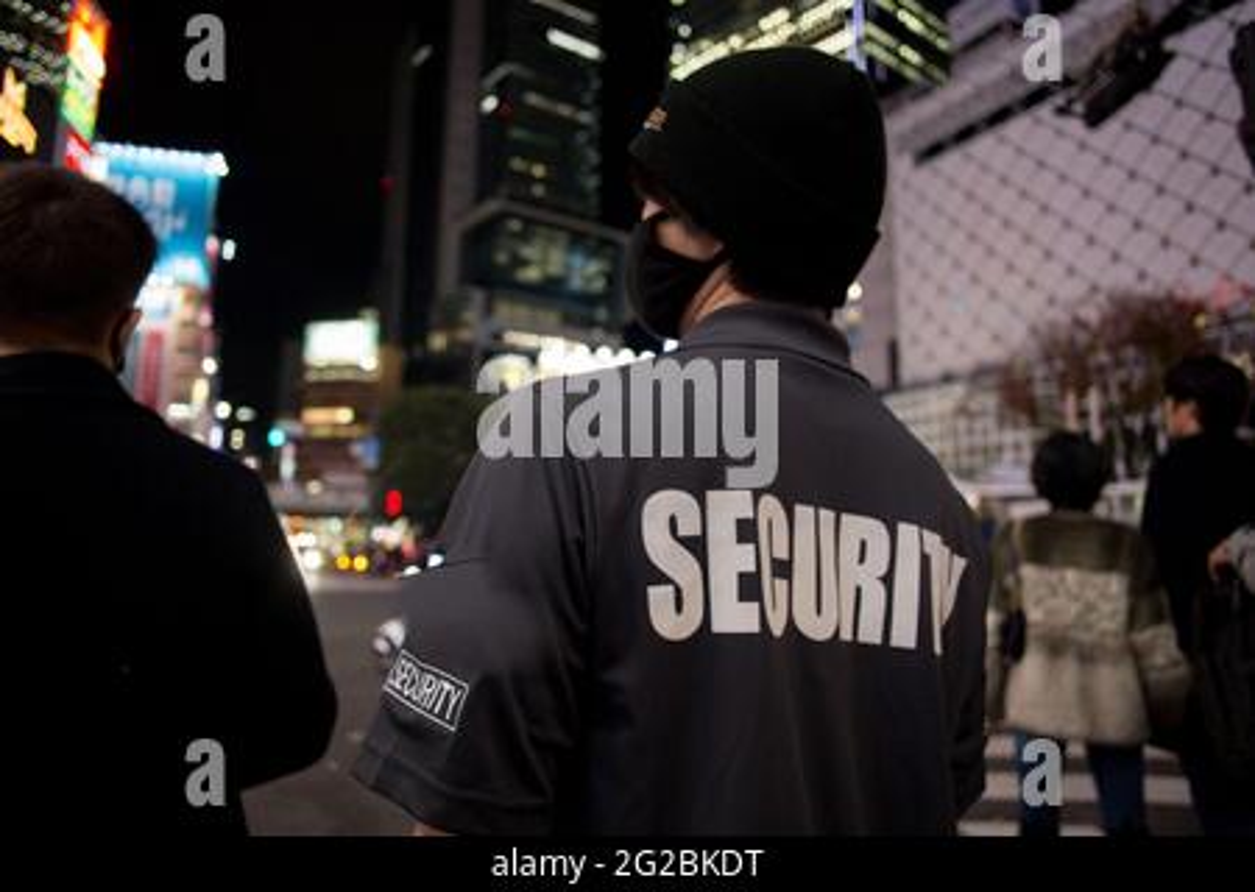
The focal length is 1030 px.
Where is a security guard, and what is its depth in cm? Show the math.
Position in the image: (709, 531)
Edges: (631, 832), (826, 57)
Apparent span = sqrt((826 - 631)^2 + (832 - 57)^2) = 799 px
Actual span ≈ 76.8 cm
Depth = focal length * actual span / apparent span = 1030 * 76.8 / 799 = 99.0 cm
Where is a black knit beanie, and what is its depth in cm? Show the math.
Position in the image: (776, 165)
Edges: (693, 76), (865, 263)
Apparent span = sqrt((865 - 693)^2 + (263 - 76)^2) = 254 px
Actual span ≈ 26.4 cm
Depth = focal length * actual span / apparent span = 1030 * 26.4 / 254 = 107.1 cm
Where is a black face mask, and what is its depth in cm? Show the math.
Position in the image: (665, 280)
Edges: (656, 216), (670, 338)
Apparent span = sqrt((670 - 656)^2 + (338 - 216)^2) = 123 px
Actual span ≈ 13.4 cm
Depth = focal length * actual span / apparent span = 1030 * 13.4 / 123 = 112.2 cm
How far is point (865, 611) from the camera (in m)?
1.04
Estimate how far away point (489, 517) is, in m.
0.93
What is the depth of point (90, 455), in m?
1.13
